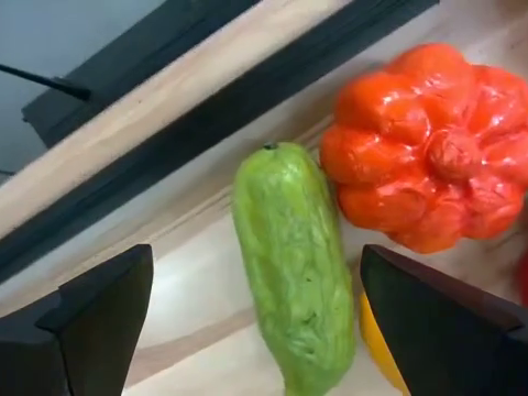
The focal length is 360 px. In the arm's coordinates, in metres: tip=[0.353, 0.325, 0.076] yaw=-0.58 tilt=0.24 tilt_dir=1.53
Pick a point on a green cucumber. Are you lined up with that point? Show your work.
Green cucumber: pixel (286, 223)
Spot straight below the gripper: (265, 236)
Offset right in the image ≈ 0.008 m
Offset up in the image ≈ 0.005 m
Image right, in the arm's axes = (cos(yaw), sin(yaw)) = (cos(-0.58), sin(-0.58)) = (0.836, -0.548)
Image up, in the arm's axes = (-sin(yaw), cos(yaw)) = (0.548, 0.836)
Move = offset right × image right + offset up × image up = 0.008 × (0.836, -0.548) + 0.005 × (0.548, 0.836) = (0.009, 0.000) m
Goal = tip + move = (0.353, 0.325) + (0.009, 0.000) = (0.362, 0.325) m
Distance to move = √(0.009² + 0.000²) = 0.009 m
Lined up (within 0.02 m)? 0.009 < 0.02, so yes
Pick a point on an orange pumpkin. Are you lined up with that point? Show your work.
Orange pumpkin: pixel (436, 150)
Spot straight below the gripper: (265, 236)
Offset right in the image ≈ 0.058 m
Offset up in the image ≈ 0.034 m
Image right, in the arm's axes = (cos(yaw), sin(yaw)) = (cos(-0.58), sin(-0.58)) = (0.836, -0.548)
Image up, in the arm's axes = (-sin(yaw), cos(yaw)) = (0.548, 0.836)
Move = offset right × image right + offset up × image up = 0.058 × (0.836, -0.548) + 0.034 × (0.548, 0.836) = (0.067, -0.003) m
Goal = tip + move = (0.353, 0.325) + (0.067, -0.003) = (0.420, 0.322) m
Distance to move = √(0.067² + (-0.003)²) = 0.067 m
Lined up (within 0.02 m)? 0.067 ≥ 0.02, so no
